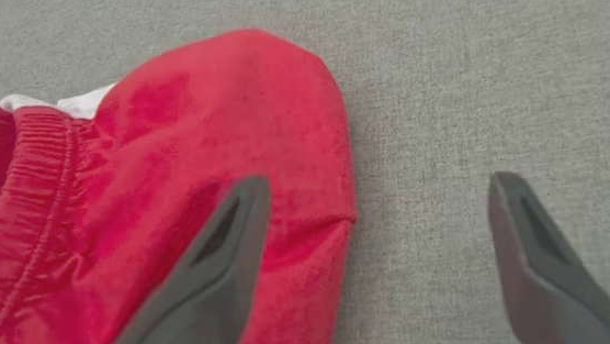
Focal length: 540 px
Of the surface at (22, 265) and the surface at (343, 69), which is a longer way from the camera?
The surface at (343, 69).

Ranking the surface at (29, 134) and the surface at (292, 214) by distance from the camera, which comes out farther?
The surface at (29, 134).

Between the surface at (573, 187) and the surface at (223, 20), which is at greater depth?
The surface at (223, 20).

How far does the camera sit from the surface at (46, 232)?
6 inches.

